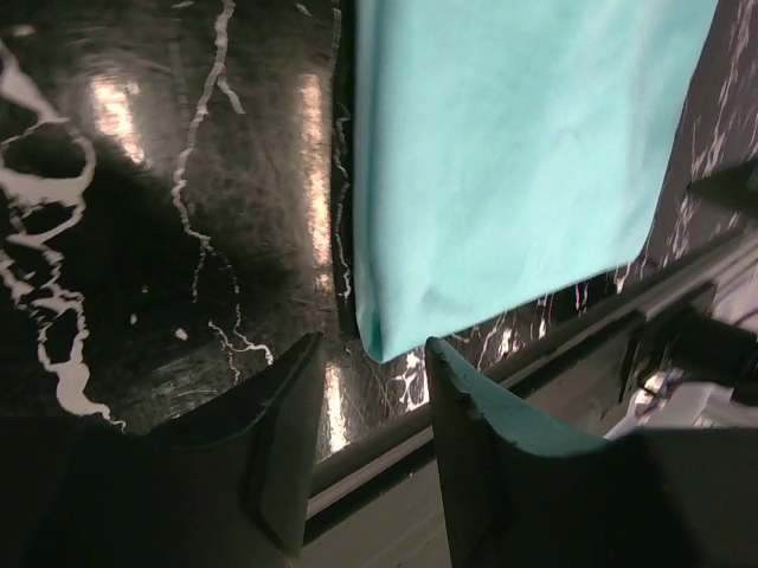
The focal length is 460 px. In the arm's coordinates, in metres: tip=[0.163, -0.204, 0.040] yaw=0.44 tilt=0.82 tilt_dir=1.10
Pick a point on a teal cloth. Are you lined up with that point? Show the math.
Teal cloth: pixel (516, 121)
Spot straight below the gripper: (316, 311)
Error right in the picture ~ 0.087 m
Error up in the picture ~ 0.066 m
Picture right, in the arm's axes = (cos(yaw), sin(yaw)) = (cos(0.44), sin(0.44)) = (0.905, 0.426)
Picture up, in the arm's axes = (-sin(yaw), cos(yaw)) = (-0.426, 0.905)
Move = error right * picture right + error up * picture up = 0.087 * (0.905, 0.426) + 0.066 * (-0.426, 0.905) = (0.051, 0.097) m
New position = tip + move = (0.163, -0.204) + (0.051, 0.097) = (0.214, -0.107) m
Length of the move = sqrt(0.051**2 + 0.097**2) = 0.110 m
Lined up (within 0.02 m)? 0.110 >= 0.02, so no
